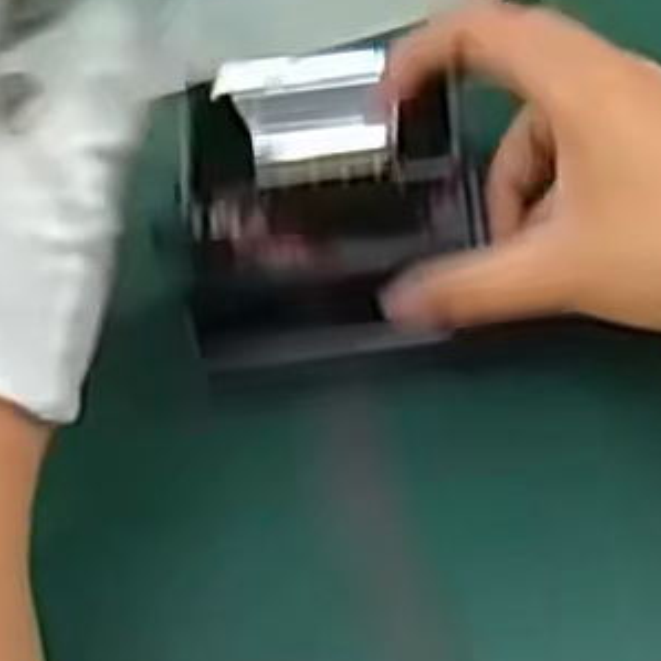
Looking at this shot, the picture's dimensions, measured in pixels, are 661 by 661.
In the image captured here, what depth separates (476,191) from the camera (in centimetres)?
43.8

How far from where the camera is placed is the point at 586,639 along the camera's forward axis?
1.330 feet

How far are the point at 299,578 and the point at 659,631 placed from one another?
0.357ft

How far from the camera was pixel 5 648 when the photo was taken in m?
0.366

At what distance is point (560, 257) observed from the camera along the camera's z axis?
0.392 metres

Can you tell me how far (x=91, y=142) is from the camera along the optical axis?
363mm

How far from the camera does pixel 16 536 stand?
372 mm

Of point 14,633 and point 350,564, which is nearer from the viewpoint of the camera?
point 14,633

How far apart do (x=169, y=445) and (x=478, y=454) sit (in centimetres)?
9.5

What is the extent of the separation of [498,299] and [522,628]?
0.315 ft

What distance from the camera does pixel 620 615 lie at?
0.407m

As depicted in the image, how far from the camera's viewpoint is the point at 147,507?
44.3 cm

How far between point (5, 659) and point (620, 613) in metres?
0.170

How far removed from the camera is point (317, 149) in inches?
21.90

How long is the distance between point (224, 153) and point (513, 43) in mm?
103

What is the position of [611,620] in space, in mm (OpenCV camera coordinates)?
(81, 83, 406)

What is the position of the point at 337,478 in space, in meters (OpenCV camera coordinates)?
(0.002, 0.045, 0.439)

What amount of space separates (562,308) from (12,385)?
0.147 meters

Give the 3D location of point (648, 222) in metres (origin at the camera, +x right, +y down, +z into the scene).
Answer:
(0.084, -0.029, 0.379)

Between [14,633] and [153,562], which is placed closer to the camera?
[14,633]

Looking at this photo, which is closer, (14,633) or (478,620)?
(14,633)
